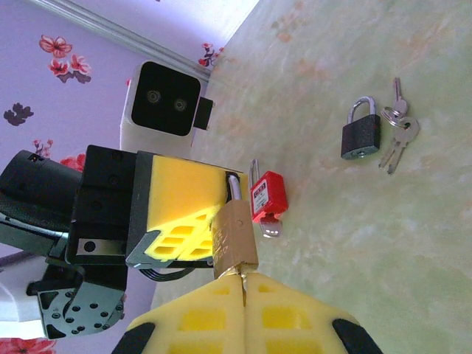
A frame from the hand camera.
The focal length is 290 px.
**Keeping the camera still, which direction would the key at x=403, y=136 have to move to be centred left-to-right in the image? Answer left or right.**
left

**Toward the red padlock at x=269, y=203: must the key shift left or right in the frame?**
left

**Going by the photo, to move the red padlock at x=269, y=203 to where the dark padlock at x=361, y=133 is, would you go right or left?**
right

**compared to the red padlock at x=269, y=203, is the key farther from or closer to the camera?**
closer

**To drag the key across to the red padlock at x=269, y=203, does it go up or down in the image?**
down

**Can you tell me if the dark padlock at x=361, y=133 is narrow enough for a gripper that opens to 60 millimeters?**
yes

